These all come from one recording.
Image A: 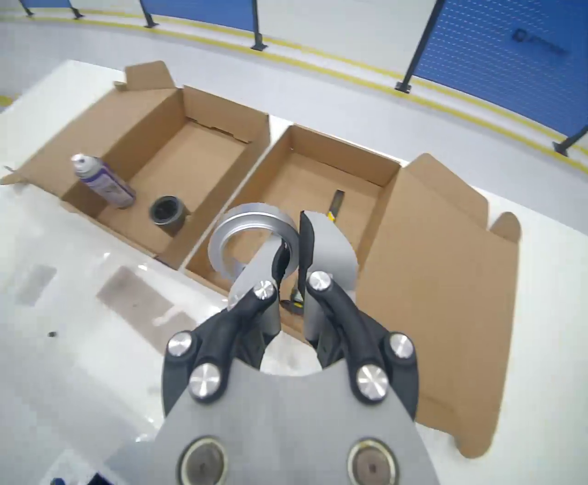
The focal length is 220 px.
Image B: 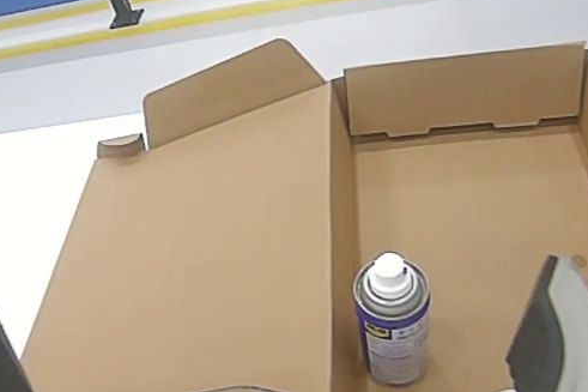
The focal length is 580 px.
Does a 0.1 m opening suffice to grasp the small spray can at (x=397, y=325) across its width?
Yes.

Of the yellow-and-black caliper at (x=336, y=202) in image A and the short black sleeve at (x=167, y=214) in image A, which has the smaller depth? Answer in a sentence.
Out of the yellow-and-black caliper at (x=336, y=202) in image A and the short black sleeve at (x=167, y=214) in image A, closest to the camera is the short black sleeve.

